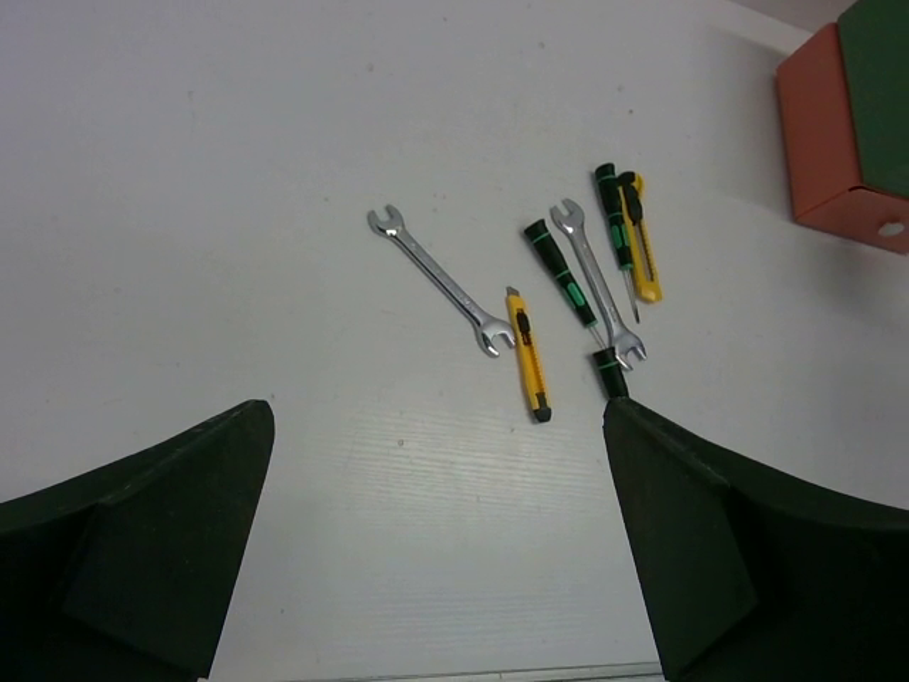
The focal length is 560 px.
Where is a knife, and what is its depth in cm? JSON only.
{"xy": [527, 355], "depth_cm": 42.1}
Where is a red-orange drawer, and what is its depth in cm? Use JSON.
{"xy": [831, 142], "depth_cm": 53.4}
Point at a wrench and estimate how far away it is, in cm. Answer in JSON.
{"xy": [441, 282], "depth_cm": 41.3}
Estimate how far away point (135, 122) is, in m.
0.370
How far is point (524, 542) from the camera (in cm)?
38.6
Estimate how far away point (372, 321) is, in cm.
39.0
